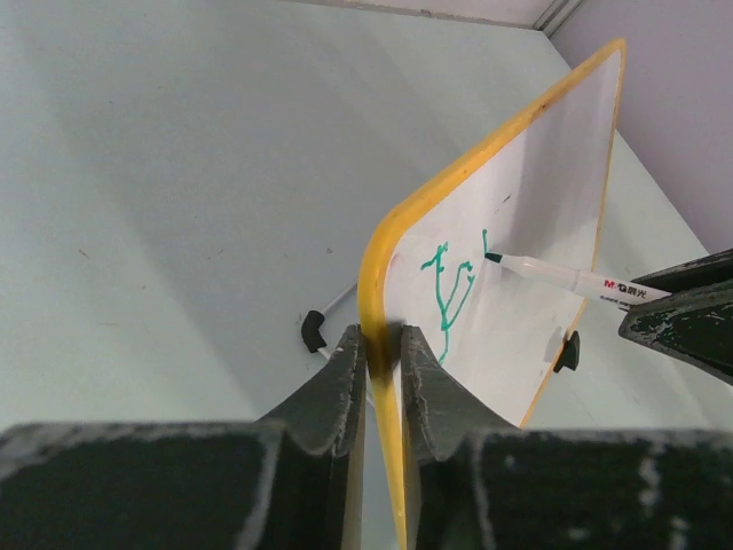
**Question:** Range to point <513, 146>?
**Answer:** 19 centimetres

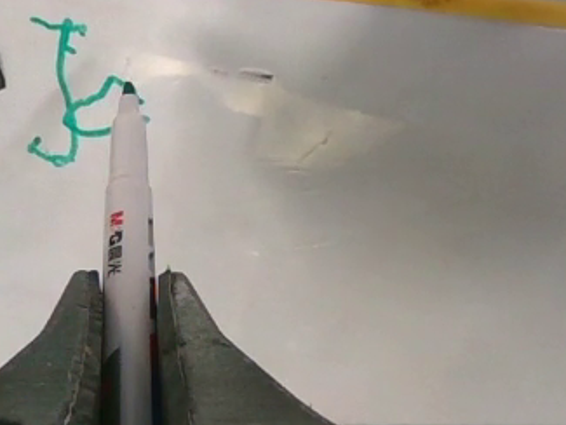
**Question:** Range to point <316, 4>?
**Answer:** 20 centimetres

